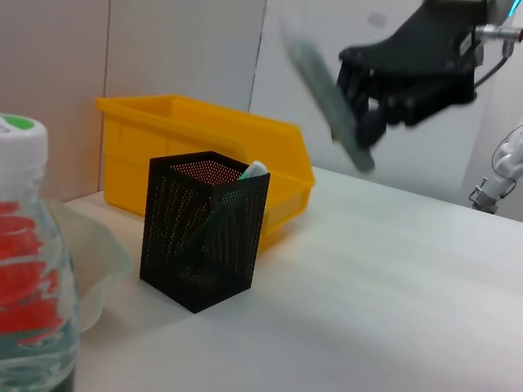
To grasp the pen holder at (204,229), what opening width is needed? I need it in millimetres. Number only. 96
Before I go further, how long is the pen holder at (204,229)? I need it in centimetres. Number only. 14.3
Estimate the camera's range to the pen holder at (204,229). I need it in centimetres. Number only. 37.3
